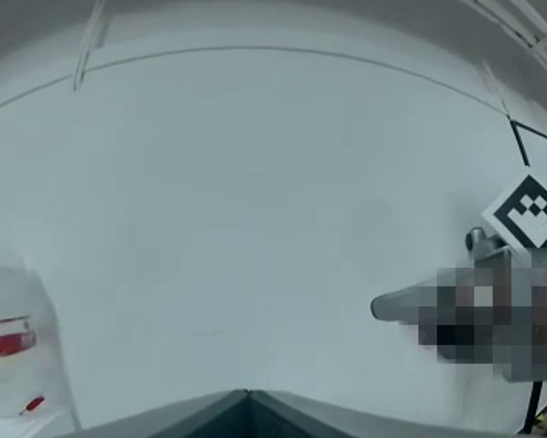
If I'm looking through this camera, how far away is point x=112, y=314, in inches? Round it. 22 inches
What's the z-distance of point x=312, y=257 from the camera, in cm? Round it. 71 centimeters
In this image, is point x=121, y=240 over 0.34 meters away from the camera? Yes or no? yes
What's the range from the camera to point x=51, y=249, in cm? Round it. 56 centimeters
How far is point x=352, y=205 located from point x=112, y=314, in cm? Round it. 84 centimeters
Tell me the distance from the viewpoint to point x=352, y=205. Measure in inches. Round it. 31 inches
